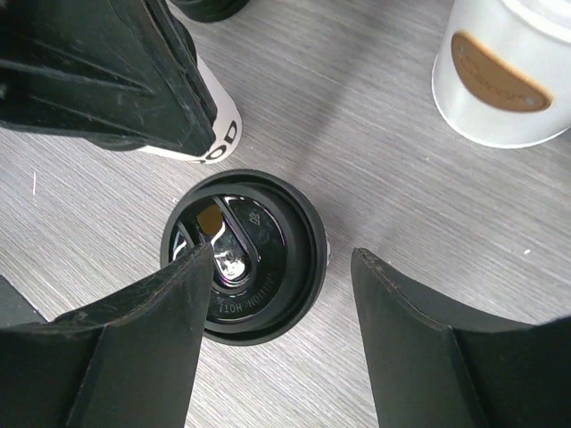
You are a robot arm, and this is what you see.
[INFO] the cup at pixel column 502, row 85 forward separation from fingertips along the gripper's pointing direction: 7.6 cm
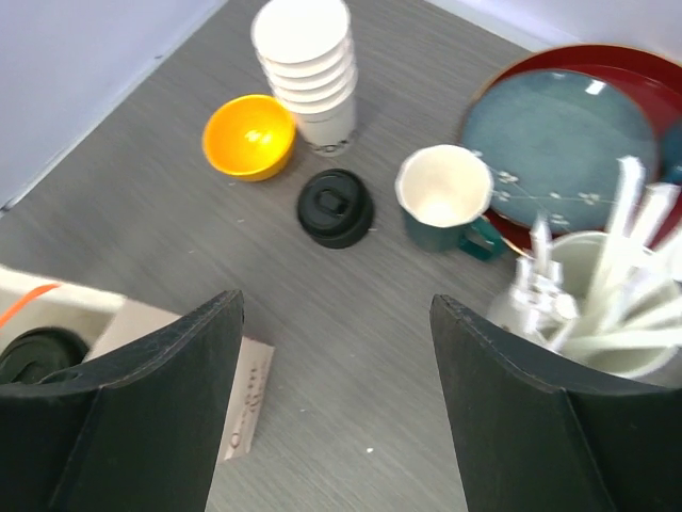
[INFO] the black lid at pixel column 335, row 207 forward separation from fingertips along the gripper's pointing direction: 25.8 cm
